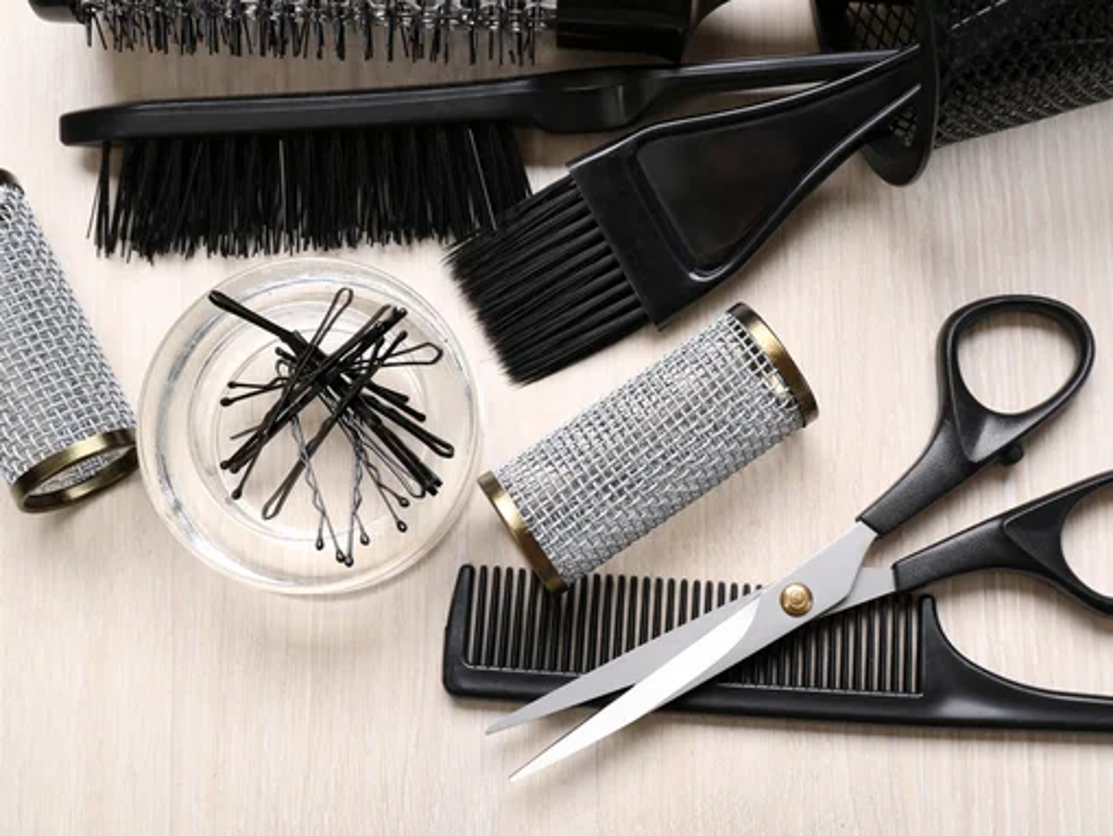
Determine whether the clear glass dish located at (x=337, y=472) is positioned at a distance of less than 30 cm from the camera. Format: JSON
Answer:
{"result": false}
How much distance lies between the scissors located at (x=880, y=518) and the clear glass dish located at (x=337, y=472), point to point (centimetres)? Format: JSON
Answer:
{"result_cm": 11.8}
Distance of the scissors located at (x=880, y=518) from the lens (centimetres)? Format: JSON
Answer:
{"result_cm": 47.5}
